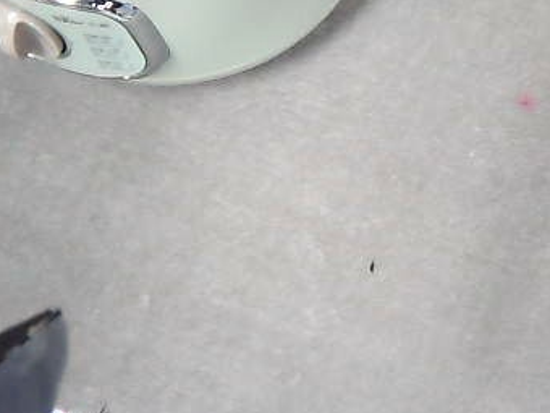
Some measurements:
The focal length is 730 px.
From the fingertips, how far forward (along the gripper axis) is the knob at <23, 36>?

0.234 meters

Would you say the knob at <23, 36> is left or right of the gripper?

left

